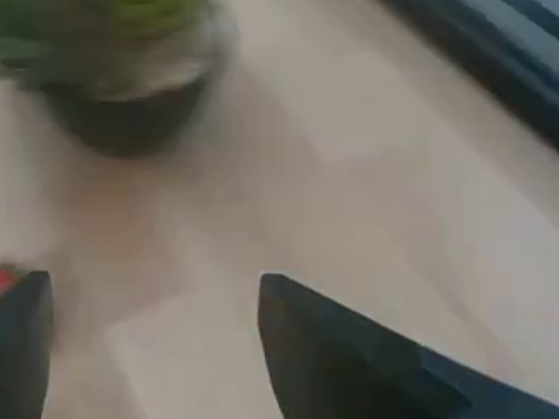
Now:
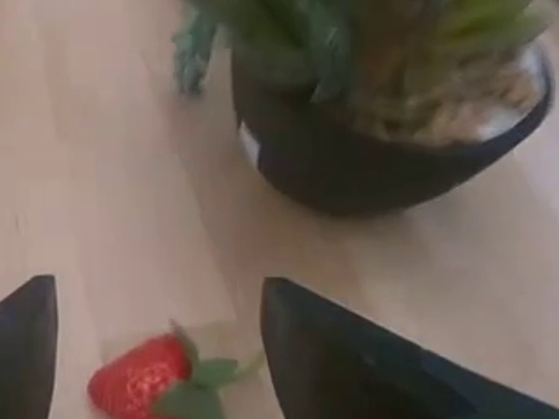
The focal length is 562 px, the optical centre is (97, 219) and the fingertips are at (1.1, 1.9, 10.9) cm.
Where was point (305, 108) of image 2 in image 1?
[63, 93]
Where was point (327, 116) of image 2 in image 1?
[76, 95]
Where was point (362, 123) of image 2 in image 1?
[97, 94]
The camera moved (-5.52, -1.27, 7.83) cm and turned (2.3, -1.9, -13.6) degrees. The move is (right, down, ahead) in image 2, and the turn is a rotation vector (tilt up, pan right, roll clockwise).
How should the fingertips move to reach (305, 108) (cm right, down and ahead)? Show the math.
Same point in image 1: (63, 93)
Lens distortion: small
Corrected for the turn = (63, 93) rotated by (-2.3, 1.9, 13.6) degrees = (109, 114)
Disparity in x = 109 - 305 = -196 px
Pixels from centre = 109 - 97 = 12 px
Depth = (focal length * move right - pixels from centre * move ahead) / disparity = (562 * (-5.52) - 12 * 7.83) / (-196) = (-3102.24 - 93.96) / (-196) = -3196.2 / (-196) = 16.3 cm
Right of the camera = (x - centre x) * depth / focal length = (305 - 97) * 16.3 / 562 = 6.0 cm
Down from the camera = (y - centre y) * depth / focal length = (108 - 219) * 16.3 / 562 = -3.2 cm
Offset = (right, down, depth) - fingertips = (6.0, -3.2, 16.3) - (1.1, 1.9, 10.9) = (4.9, -5.1, 5.4) cm
If I closed now, would that point be between the fingertips? no
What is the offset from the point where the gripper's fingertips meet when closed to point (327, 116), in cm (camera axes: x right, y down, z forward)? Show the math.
Same point in image 1: (76, 95)
Lens distortion: small
Corrected for the turn = (76, 95) rotated by (-2.3, 1.9, 13.6) degrees = (121, 119)
Disparity in x = 121 - 327 = -206 px
Pixels from centre = 121 - 97 = 24 px
Depth = (focal length * move right - pixels from centre * move ahead) / disparity = (562 * (-5.52) - 24 * 7.83) / (-206) = (-3102.24 - 187.92) / (-206) = -3290.16 / (-206) = 16.0 cm
Right of the camera = (x - centre x) * depth / focal length = (327 - 97) * 16.0 / 562 = 6.5 cm
Down from the camera = (y - centre y) * depth / focal length = (116 - 219) * 16.0 / 562 = -2.9 cm
Offset = (right, down, depth) - fingertips = (6.5, -2.9, 16.0) - (1.1, 1.9, 10.9) = (5.4, -4.8, 5.1) cm
If I closed now, would that point be between the fingertips? no
